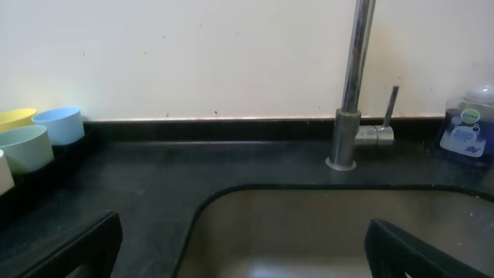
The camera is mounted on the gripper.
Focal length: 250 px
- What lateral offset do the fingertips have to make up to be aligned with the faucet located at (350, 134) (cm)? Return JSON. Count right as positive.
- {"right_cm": 13.7}
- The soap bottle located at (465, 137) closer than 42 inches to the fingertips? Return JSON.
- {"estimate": true}
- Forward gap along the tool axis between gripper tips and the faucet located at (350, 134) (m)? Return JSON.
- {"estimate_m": 0.258}
